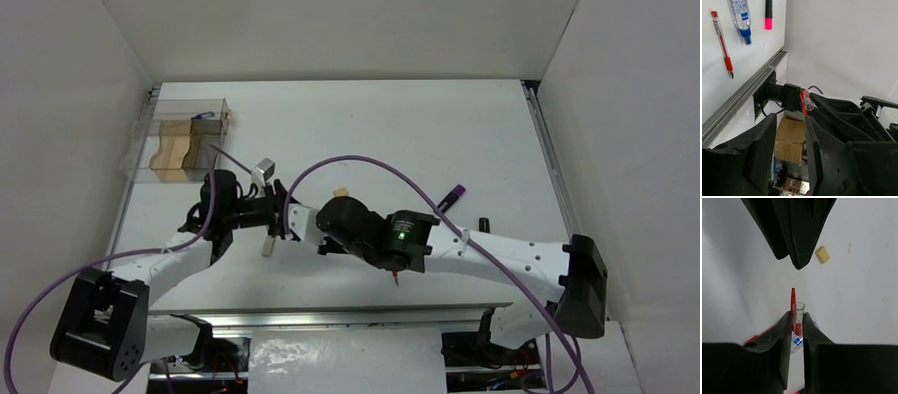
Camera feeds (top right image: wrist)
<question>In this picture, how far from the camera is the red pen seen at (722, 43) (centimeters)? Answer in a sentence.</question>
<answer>Relative to the camera, the red pen seen at (722, 43) sits at a depth of 29.1 cm.</answer>
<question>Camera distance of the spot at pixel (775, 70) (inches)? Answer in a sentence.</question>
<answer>The spot at pixel (775, 70) is at a depth of 25.5 in.</answer>
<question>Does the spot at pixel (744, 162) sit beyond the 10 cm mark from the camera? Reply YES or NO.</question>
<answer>NO</answer>
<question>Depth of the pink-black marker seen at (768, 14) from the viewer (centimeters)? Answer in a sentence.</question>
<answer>Measured from the camera, the pink-black marker seen at (768, 14) is 45.9 cm away.</answer>
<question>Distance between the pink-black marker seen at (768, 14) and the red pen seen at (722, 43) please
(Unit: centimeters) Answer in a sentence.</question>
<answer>The actual distance between the pink-black marker seen at (768, 14) and the red pen seen at (722, 43) is close to 22.5 cm.</answer>
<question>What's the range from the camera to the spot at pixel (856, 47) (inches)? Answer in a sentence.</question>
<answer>The spot at pixel (856, 47) lies at roughly 28.2 in from the camera.</answer>
